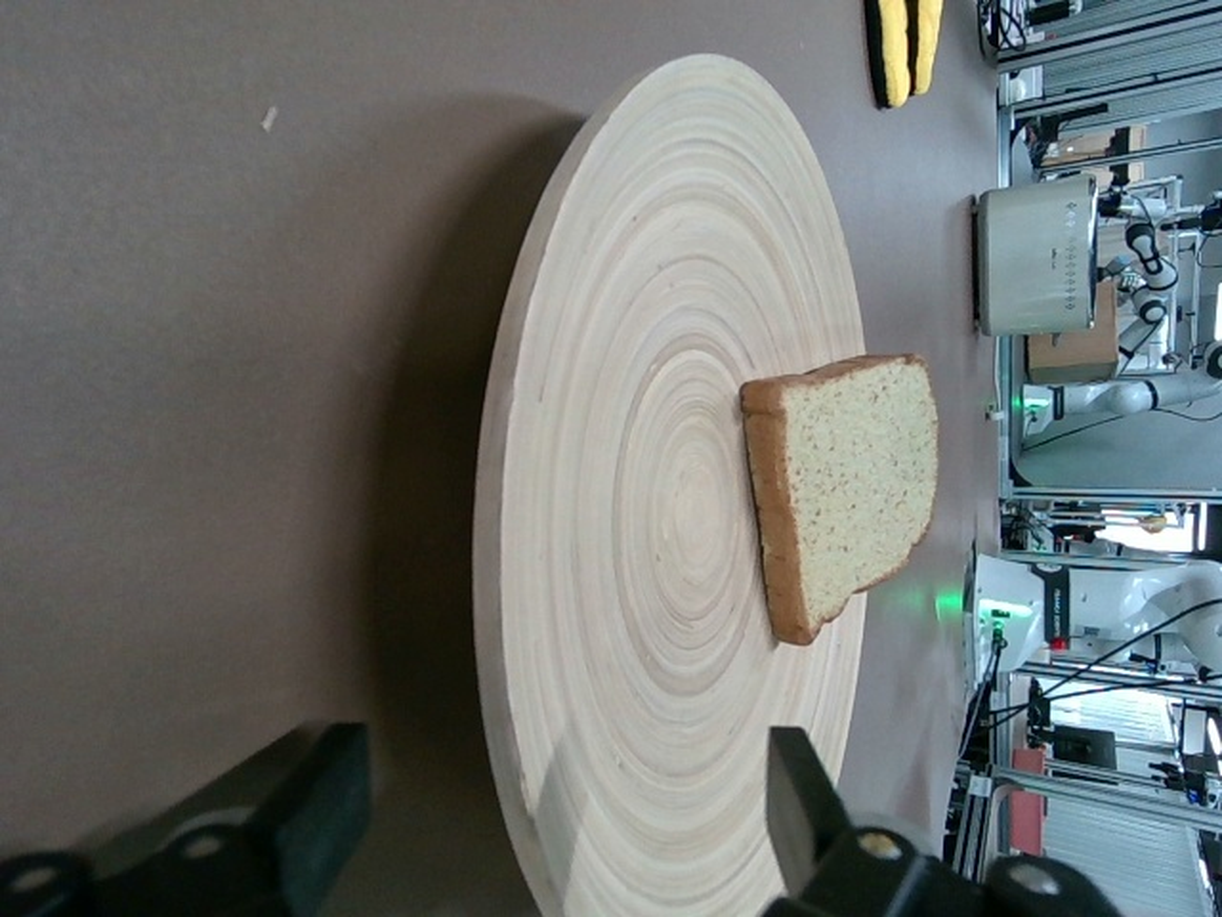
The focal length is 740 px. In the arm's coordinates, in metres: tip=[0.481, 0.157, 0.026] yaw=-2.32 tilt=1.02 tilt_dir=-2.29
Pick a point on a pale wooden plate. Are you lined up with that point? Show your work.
Pale wooden plate: pixel (684, 272)
Where the gripper would land if lowered vertically: (550, 741)
Error right in the picture ≈ 0.098 m
Error up in the picture ≈ 0.122 m
Picture right, in the arm's axes = (cos(yaw), sin(yaw)) = (cos(-2.32), sin(-2.32)) = (-0.681, -0.732)
Picture up, in the arm's axes = (-sin(yaw), cos(yaw)) = (0.732, -0.681)
Move = error right * picture right + error up * picture up = 0.098 * (-0.681, -0.732) + 0.122 * (0.732, -0.681) = (0.023, -0.155) m
Target = tip + move = (0.481, 0.157) + (0.023, -0.155) = (0.504, 0.002) m
Length of the move = sqrt(0.023^2 + (-0.155)^2) = 0.157 m
Lined up (within 0.02 m)? 0.157 >= 0.02, so no
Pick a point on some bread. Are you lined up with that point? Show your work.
Bread: pixel (842, 438)
Where the gripper would land if lowered vertically: (550, 741)
Error right in the picture ≈ 0.203 m
Error up in the picture ≈ 0.063 m
Picture right, in the arm's axes = (cos(yaw), sin(yaw)) = (cos(-2.32), sin(-2.32)) = (-0.681, -0.732)
Picture up, in the arm's axes = (-sin(yaw), cos(yaw)) = (0.732, -0.681)
Move = error right * picture right + error up * picture up = 0.203 * (-0.681, -0.732) + 0.063 * (0.732, -0.681) = (-0.092, -0.191) m
Target = tip + move = (0.481, 0.157) + (-0.092, -0.191) = (0.389, -0.034) m
Length of the move = sqrt((-0.092)^2 + (-0.191)^2) = 0.212 m
Lined up (within 0.02 m)? 0.212 >= 0.02, so no
